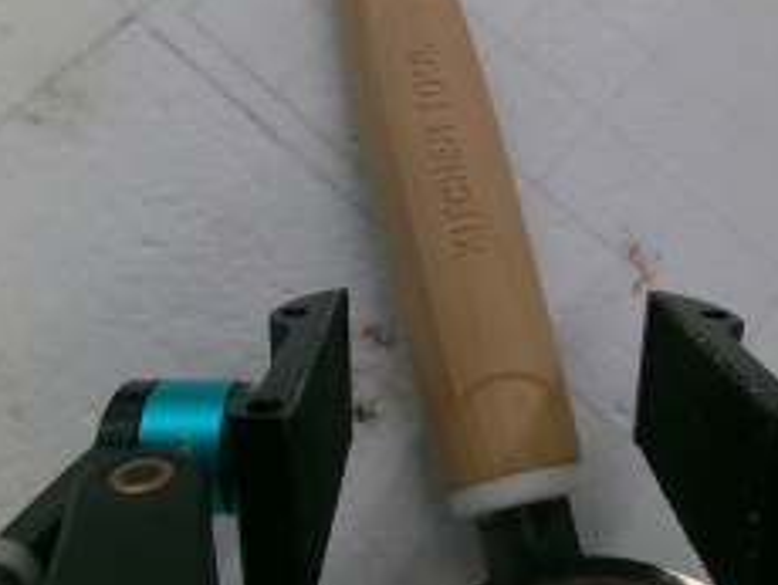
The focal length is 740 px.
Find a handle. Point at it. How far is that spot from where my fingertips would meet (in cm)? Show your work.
Where the fingertips would meet: at (489, 363), depth: about 11.4 cm
Handle: at (448, 204), depth: about 11.3 cm
Ahead = object depth - fingertip depth = 11.3 - 11.4 = -0.1 cm
Right of the fingertips: about -0.6 cm
Down from the fingertips: about -2.4 cm
Total distance = sqrt(ahead^2 + right^2 + down^2) = sqrt((-0.1)^2 + (-0.6)^2 + (-2.4)^2) = 2.5 cm
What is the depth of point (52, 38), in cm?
13.3
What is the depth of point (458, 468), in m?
0.104
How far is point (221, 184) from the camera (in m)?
0.128
